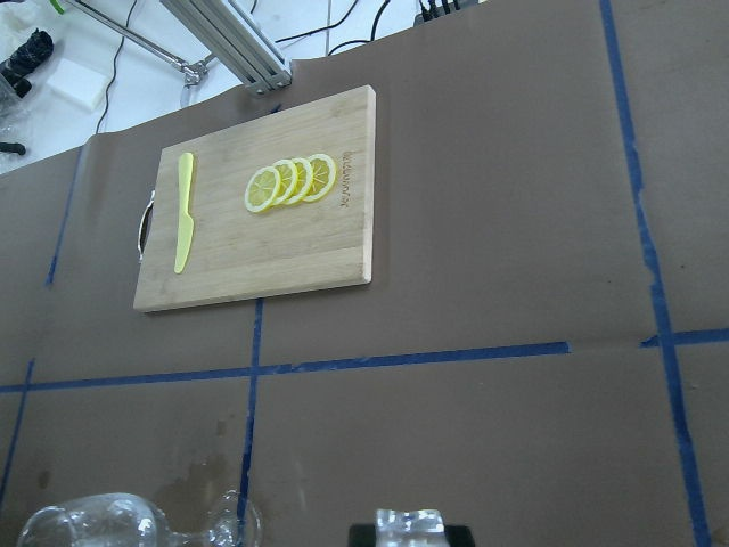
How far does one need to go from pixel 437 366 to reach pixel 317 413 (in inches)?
5.21

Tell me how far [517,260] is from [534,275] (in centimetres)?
2.1

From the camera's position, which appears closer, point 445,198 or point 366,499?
point 366,499

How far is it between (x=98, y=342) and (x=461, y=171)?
523 millimetres

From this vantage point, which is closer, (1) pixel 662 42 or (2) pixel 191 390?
(1) pixel 662 42

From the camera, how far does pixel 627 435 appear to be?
1.309ft

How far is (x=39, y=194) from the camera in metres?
0.894

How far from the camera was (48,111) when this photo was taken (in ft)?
3.920

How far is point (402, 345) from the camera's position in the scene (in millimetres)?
504

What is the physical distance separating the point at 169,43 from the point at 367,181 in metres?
0.723

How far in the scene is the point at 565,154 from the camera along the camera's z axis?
494 millimetres

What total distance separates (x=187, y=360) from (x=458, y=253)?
34.3 cm

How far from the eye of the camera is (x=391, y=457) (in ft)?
1.556

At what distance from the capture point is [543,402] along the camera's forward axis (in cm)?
43.3

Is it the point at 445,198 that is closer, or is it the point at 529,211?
the point at 529,211

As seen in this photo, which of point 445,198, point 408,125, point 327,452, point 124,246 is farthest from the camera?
point 124,246

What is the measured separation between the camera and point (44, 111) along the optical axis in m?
1.200

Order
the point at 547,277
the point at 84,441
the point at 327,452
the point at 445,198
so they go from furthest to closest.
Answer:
the point at 84,441
the point at 445,198
the point at 327,452
the point at 547,277

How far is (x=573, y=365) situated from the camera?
0.432 m

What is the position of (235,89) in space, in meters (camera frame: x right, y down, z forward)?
(-0.183, -0.255, 0.737)

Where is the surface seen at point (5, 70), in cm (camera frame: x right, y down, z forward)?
(-85.7, -48.0, 124.4)

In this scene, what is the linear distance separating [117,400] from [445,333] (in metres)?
0.426

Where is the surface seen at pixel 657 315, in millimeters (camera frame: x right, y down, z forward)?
(231, 34, 416)
